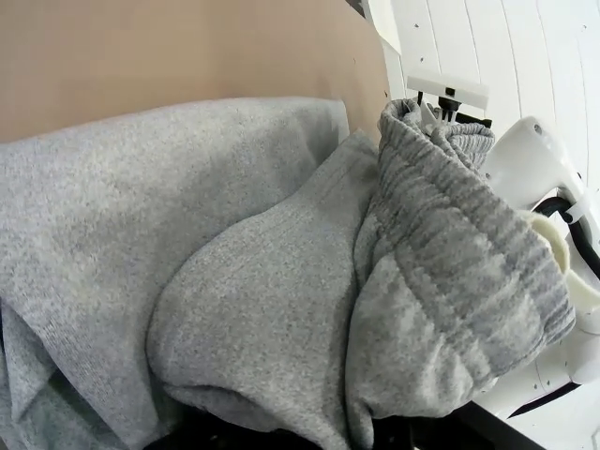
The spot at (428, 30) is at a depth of 1297 millimeters.
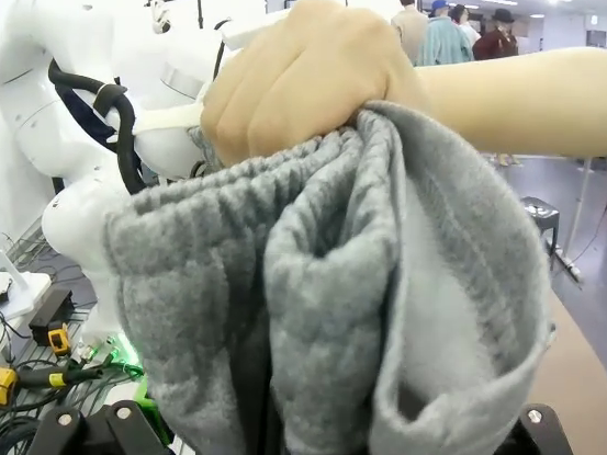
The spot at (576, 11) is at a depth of 4207 millimeters.
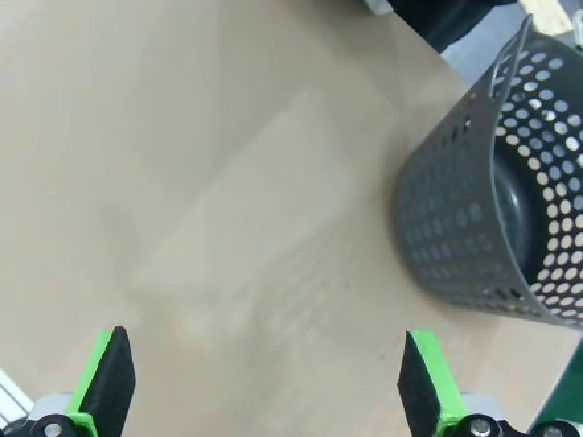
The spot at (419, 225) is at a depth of 429 millimeters.
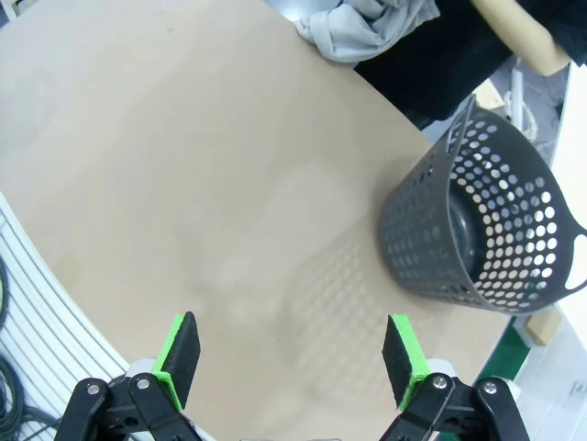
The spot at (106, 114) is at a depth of 440 millimeters.
